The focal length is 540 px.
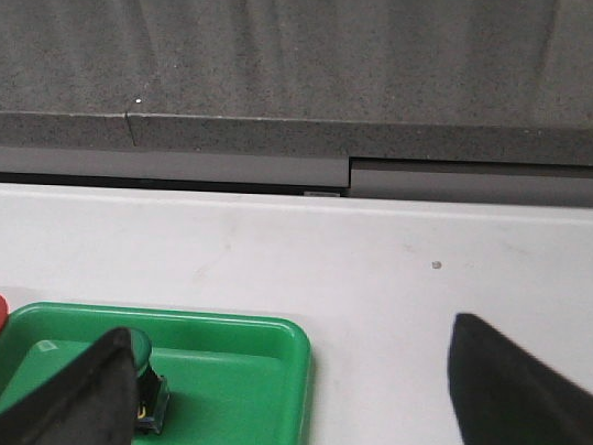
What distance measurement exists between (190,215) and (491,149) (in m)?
0.31

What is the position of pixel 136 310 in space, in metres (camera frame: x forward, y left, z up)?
(0.443, 0.130, -0.071)

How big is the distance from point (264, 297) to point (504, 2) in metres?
0.55

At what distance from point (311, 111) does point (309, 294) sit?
182 millimetres

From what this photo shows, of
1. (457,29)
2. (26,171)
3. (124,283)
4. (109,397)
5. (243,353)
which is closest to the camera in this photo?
(109,397)

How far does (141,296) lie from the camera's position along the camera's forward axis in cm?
48.8

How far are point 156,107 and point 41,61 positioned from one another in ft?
0.66

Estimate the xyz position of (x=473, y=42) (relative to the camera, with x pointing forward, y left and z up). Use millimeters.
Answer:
(648, -210, 214)

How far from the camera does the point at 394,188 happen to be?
0.58 m

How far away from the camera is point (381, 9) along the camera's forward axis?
2.432ft

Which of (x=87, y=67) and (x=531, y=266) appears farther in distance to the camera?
(x=87, y=67)

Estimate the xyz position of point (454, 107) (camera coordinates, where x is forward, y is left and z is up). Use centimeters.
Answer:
(53.3, -15.5, 11.2)

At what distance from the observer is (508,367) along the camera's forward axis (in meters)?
0.09

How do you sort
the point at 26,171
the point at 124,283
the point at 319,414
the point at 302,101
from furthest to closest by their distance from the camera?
the point at 26,171, the point at 302,101, the point at 124,283, the point at 319,414

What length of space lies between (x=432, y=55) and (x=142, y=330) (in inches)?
17.24

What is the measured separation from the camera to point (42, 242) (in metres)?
0.55

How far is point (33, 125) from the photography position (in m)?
0.56

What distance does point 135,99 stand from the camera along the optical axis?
56.6 cm

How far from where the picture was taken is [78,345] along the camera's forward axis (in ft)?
1.48

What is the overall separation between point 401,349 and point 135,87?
0.39 metres

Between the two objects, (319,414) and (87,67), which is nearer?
(319,414)

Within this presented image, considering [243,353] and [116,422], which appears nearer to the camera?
[116,422]

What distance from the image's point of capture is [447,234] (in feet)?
1.77
